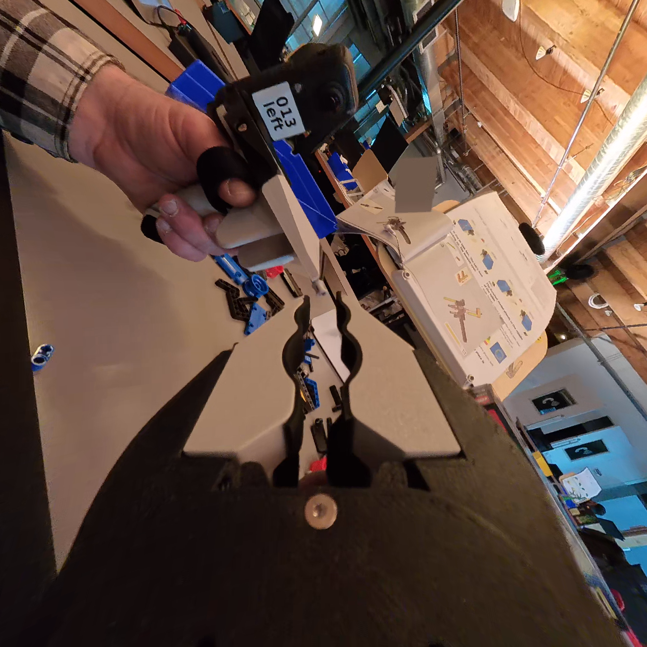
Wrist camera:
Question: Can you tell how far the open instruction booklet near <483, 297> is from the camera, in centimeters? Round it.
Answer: 47 centimeters

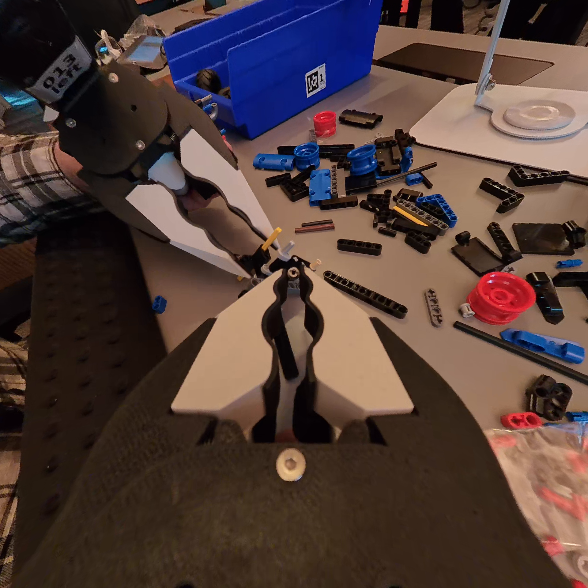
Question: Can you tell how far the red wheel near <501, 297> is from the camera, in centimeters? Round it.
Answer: 17 centimeters

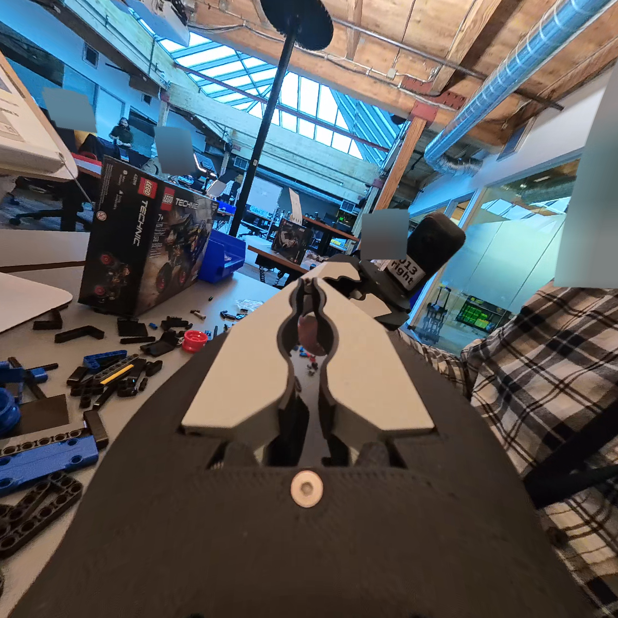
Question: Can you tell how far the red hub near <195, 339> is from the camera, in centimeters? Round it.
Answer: 36 centimeters

